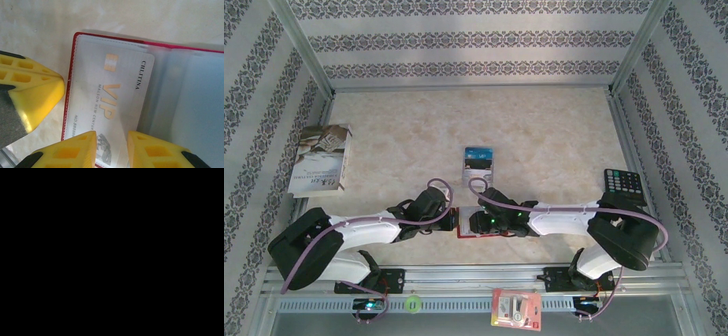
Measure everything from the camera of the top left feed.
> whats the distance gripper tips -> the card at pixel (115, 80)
3.9 cm
